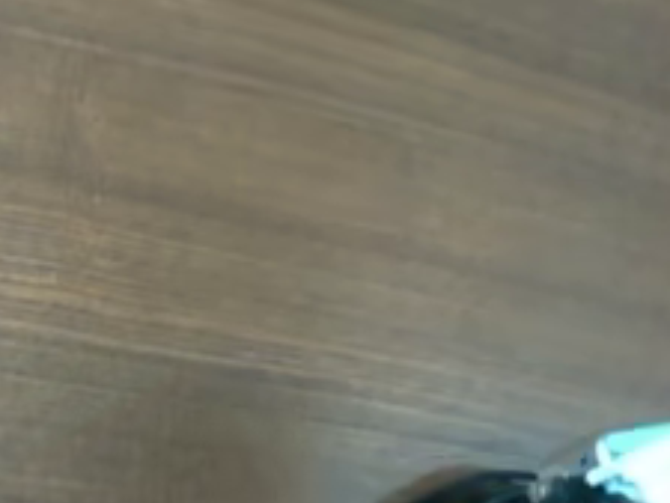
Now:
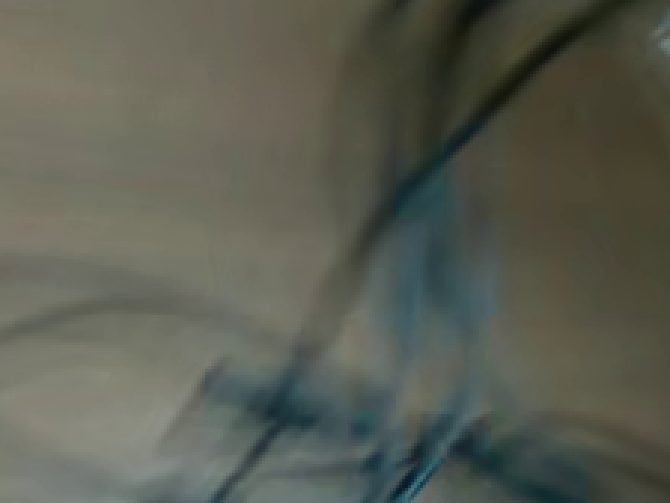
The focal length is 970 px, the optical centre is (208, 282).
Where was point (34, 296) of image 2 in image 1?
[518, 182]
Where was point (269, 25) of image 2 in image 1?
out of view
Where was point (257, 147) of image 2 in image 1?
out of view
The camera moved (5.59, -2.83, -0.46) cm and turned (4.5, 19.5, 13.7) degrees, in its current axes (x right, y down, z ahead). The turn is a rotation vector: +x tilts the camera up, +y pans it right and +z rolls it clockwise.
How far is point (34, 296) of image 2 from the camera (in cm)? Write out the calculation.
In image 1: (518, 182)
Lens distortion: small
With the camera's turn undone = (518, 182) rotated by (-4.5, -19.5, -13.7) degrees = (158, 233)
Shift in x = 158 - 34 = 124 px
Pixels from centre = 158 - 208 = -50 px
Depth = (focal length * move right - pixels from centre * move ahead) / shift = (970 * 5.59 - (-50) * (-0.46)) / 124 = (5422.3 - 23) / 124 = 5399.3 / 124 = 43.5 cm
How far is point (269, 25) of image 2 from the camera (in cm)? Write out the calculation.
In image 1: out of view, so can't triangulate
Depth: about 61.4 cm
